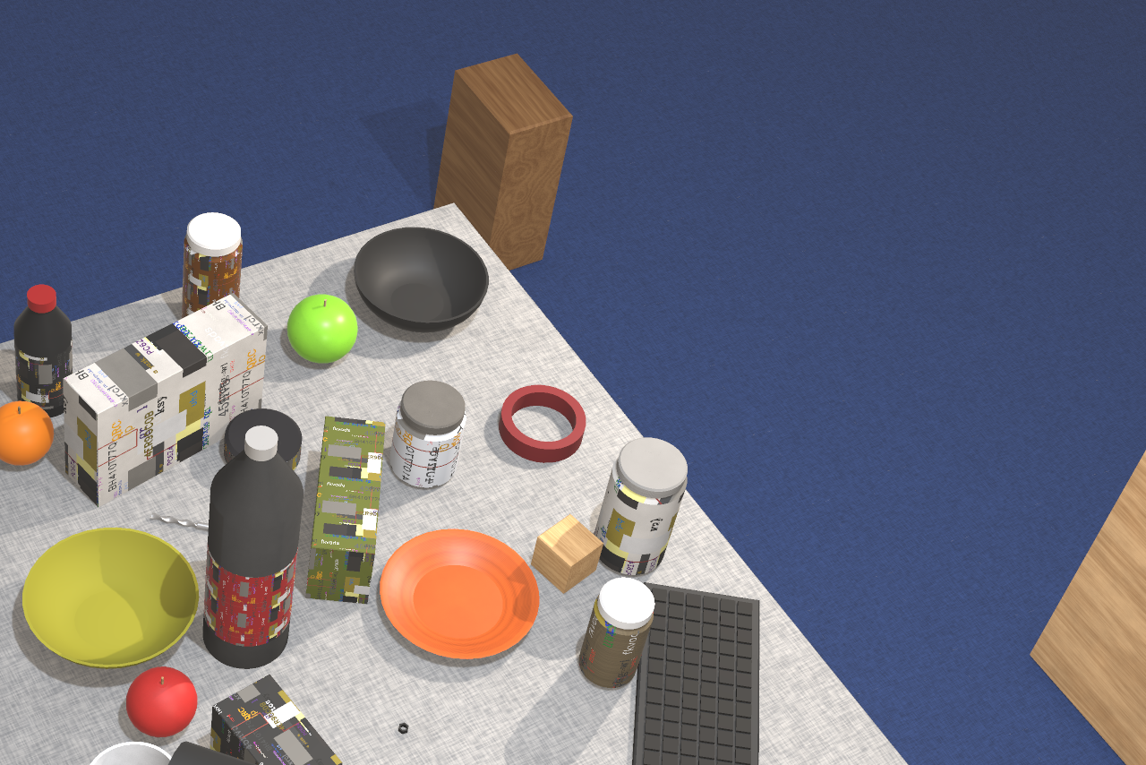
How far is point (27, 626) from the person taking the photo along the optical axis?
206.2cm

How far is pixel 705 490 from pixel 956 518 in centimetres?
45.0

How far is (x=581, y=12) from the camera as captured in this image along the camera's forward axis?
4354 mm

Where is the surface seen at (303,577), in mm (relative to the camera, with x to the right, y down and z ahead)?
(-287, 208, 2160)

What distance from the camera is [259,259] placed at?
3.69m

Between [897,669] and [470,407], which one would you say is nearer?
[470,407]

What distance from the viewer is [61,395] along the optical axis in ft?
7.33

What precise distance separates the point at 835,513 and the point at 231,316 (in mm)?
1581

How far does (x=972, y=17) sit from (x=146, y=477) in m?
2.90

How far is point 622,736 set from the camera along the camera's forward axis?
2090 mm

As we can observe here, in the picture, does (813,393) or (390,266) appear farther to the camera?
(813,393)

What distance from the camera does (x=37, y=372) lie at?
2193 mm

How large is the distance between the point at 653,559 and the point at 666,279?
1.67 m

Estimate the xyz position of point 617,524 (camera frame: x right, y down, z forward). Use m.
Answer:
(0.048, 0.153, 2.179)

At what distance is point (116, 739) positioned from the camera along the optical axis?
1991 mm

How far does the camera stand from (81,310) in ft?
11.60
